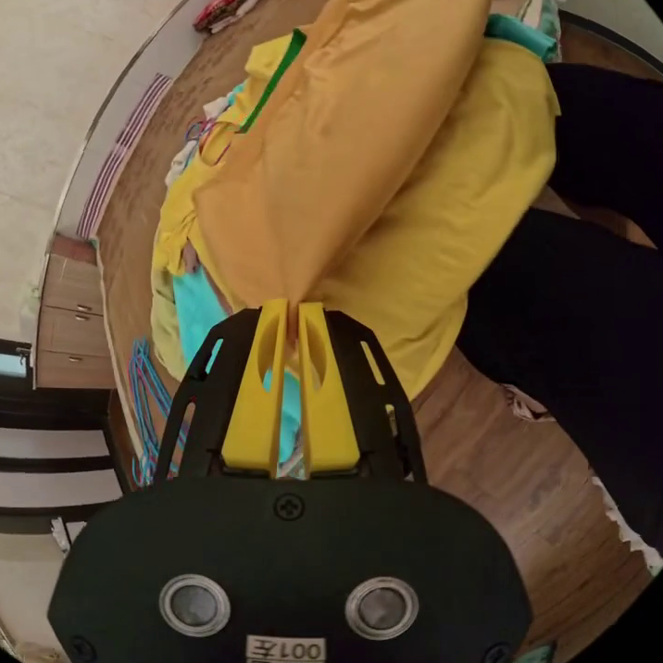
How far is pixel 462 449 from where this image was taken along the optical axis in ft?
2.28

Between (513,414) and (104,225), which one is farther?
(104,225)

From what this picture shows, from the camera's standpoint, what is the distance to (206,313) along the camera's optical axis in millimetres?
351

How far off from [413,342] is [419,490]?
0.16 meters

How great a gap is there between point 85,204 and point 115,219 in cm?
55.1

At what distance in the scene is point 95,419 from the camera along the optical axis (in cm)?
203.2

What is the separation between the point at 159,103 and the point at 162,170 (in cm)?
104.7

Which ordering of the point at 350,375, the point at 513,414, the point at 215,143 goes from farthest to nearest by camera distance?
1. the point at 513,414
2. the point at 215,143
3. the point at 350,375

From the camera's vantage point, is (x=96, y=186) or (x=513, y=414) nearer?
(x=513, y=414)

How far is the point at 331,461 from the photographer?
0.216 feet

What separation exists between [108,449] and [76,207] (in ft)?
7.80

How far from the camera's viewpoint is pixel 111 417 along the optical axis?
213.2 centimetres

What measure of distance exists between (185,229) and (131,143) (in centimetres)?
158.0

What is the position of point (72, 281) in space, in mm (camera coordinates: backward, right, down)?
(-1038, -1540, -260)

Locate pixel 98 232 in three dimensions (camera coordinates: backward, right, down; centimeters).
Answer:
(-118.4, -152.5, -62.5)

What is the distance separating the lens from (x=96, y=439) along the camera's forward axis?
190.4cm

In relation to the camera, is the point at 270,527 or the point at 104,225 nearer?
the point at 270,527

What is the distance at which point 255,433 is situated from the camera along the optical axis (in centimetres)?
6.8

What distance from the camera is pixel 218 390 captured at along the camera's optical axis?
0.08m

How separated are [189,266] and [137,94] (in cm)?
172.1

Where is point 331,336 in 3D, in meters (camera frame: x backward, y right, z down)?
(-0.102, 0.000, 0.002)

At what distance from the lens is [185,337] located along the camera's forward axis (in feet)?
1.15

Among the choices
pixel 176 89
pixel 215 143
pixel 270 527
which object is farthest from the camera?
pixel 176 89
